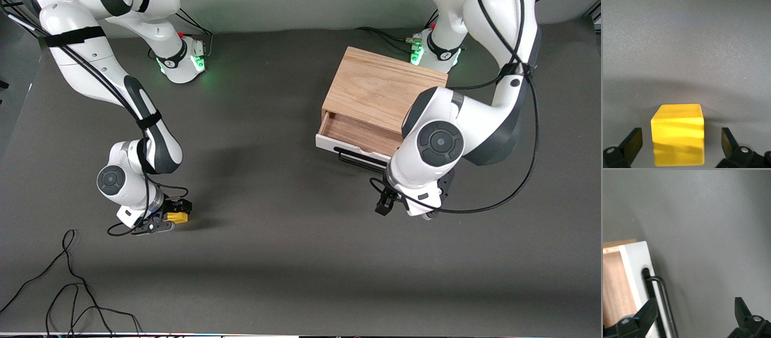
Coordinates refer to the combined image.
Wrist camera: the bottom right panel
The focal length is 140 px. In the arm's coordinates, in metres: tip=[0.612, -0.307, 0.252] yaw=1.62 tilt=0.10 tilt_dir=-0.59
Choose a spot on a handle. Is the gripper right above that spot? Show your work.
Handle: at (664, 299)
Where the gripper would land: (706, 260)
Offset right in the image ≈ -0.084 m
Offset up in the image ≈ -0.050 m
Image right, in the arm's axes = (cos(yaw), sin(yaw)) = (cos(1.62), sin(1.62)) = (-0.049, 0.999)
Image up, in the arm's axes = (-sin(yaw), cos(yaw)) = (-0.999, -0.049)
Move = offset right × image right + offset up × image up = -0.084 × (-0.049, 0.999) + (-0.050) × (-0.999, -0.049) = (0.054, -0.081) m
Goal = tip + move = (0.612, -0.307) + (0.054, -0.081) = (0.666, -0.388) m
Distance to move = √(0.054² + (-0.081)²) = 0.097 m
Lined up (within 0.02 m)? 0.097 ≥ 0.02, so no
